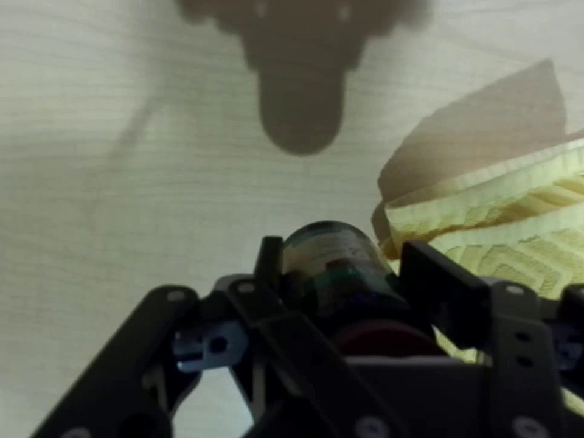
**Question:** What's the depth to the small dark bottle at pixel (328, 255)?
a) 5.9 inches
b) 11.5 inches
**Answer:** a)

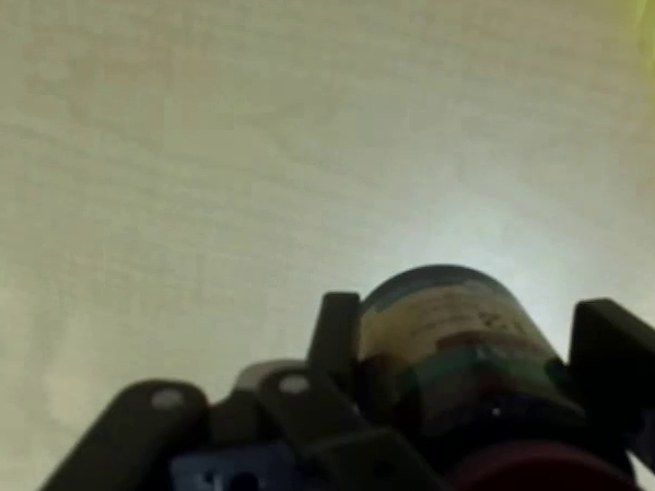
**Question:** What's the depth to the bottle at pixel (463, 374)?
a) 3.3 inches
b) 5.4 inches
c) 14.4 inches
d) 8.8 inches
**Answer:** b)

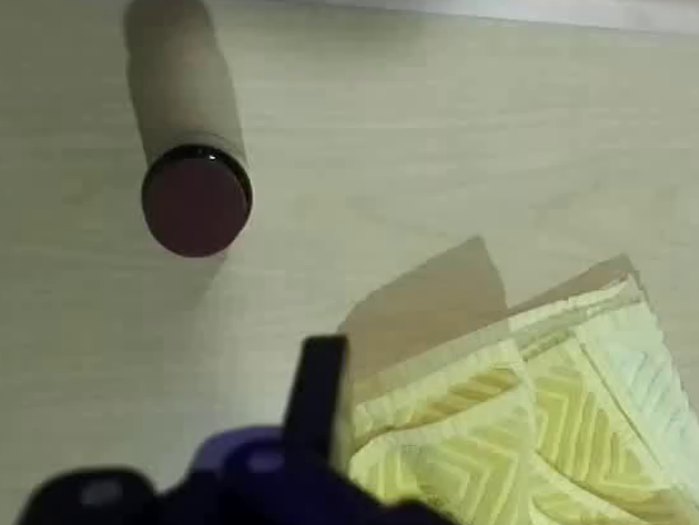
**Question:** What's the depth to the surface at (666, 79)?
a) 19.3 inches
b) 34.2 inches
**Answer:** a)

